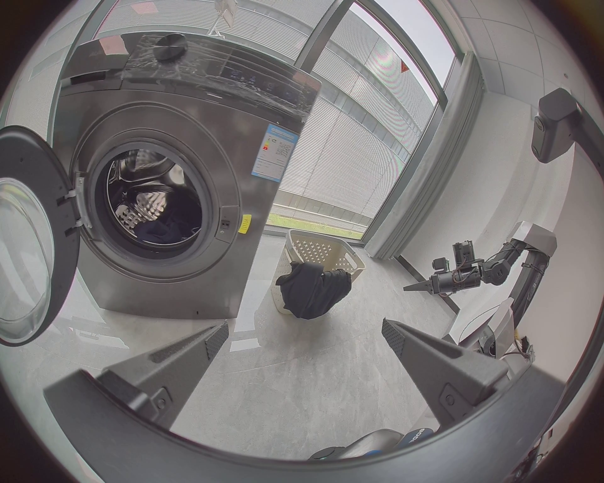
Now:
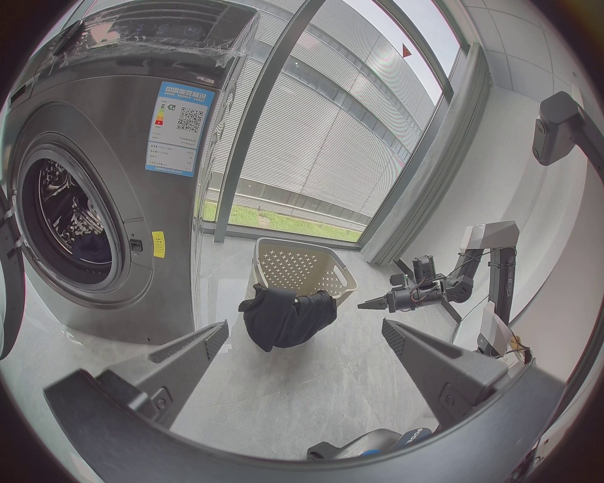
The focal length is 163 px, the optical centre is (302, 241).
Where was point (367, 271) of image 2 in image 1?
[371, 264]
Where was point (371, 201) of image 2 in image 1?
[371, 202]
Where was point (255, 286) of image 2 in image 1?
[291, 263]
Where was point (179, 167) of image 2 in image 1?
[272, 175]
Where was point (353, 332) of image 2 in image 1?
[361, 312]
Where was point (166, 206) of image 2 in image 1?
[258, 198]
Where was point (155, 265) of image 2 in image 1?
[235, 239]
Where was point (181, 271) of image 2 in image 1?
[253, 245]
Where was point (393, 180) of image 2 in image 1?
[393, 182]
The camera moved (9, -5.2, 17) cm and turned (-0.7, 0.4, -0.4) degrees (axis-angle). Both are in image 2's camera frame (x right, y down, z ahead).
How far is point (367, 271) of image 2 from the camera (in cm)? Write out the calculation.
Match in image 1: (371, 264)
Lens distortion: small
With the camera's turn undone = (371, 264) rotated by (0.7, -0.4, 0.4) degrees = (369, 262)
Shift in y = 262 - 271 = -9 px, too small to triangulate
Depth ≈ 148.8 cm
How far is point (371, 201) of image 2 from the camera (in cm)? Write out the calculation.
Match in image 1: (371, 202)
Lens distortion: small
With the camera's turn undone = (371, 202) rotated by (0.7, -0.4, 0.4) degrees = (370, 200)
Shift in x = 370 - 371 = -1 px, too small to triangulate
Depth ≈ 149.9 cm
